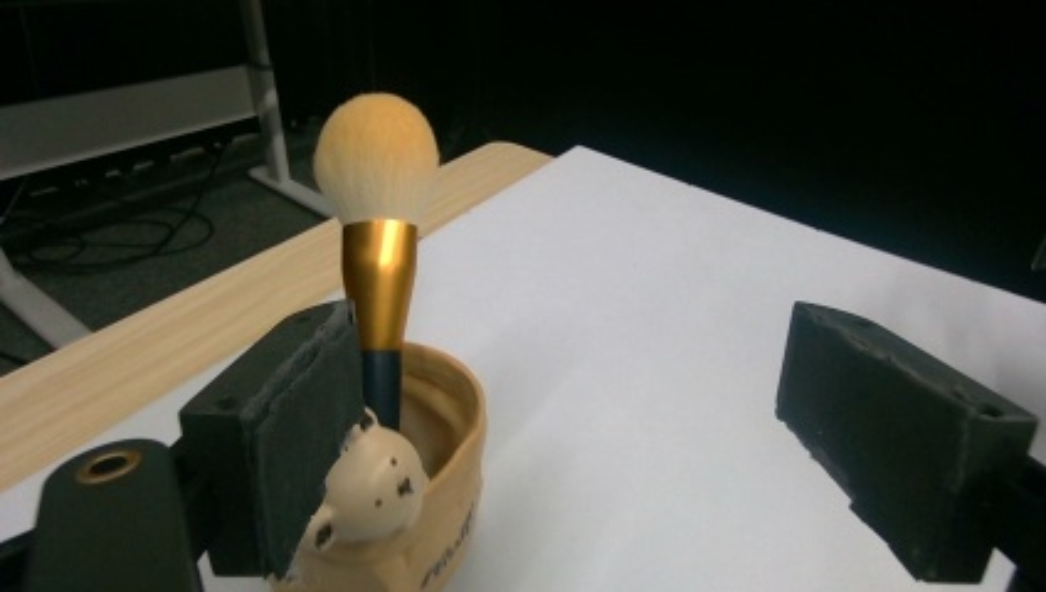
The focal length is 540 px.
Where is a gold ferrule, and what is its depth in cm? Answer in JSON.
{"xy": [378, 240], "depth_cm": 18.8}
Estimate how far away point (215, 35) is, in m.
1.67
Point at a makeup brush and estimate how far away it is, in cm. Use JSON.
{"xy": [376, 159], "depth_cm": 18.6}
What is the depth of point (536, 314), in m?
0.35
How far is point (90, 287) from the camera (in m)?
1.32
